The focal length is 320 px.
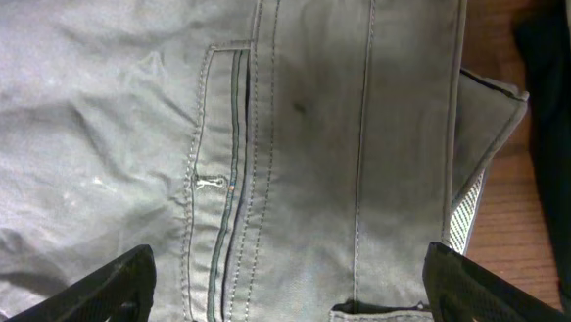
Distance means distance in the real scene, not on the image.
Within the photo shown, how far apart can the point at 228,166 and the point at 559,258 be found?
175mm

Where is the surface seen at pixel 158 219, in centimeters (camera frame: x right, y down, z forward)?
(-7.4, 3.4, 18.5)

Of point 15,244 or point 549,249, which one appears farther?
point 15,244

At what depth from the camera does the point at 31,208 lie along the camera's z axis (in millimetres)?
198

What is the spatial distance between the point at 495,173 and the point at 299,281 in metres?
0.12

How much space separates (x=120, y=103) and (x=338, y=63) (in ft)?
0.43

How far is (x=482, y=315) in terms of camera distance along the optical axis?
0.210 feet

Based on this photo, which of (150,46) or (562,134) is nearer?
(562,134)

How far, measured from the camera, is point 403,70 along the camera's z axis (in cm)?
16.2

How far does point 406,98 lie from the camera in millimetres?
161

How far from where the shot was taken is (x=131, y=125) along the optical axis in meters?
0.19

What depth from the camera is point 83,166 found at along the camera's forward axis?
19.2 centimetres

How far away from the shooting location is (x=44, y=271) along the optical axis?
19.7cm

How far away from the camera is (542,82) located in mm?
155

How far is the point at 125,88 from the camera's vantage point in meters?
0.19

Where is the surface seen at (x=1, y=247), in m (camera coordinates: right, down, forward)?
(-0.179, 0.055, 0.200)

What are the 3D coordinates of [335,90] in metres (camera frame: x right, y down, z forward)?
(0.027, -0.037, 0.168)

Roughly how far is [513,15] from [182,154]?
196 mm

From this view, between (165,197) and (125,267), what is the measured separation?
10.8cm

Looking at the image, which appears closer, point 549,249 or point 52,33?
point 549,249

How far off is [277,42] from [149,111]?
85 mm
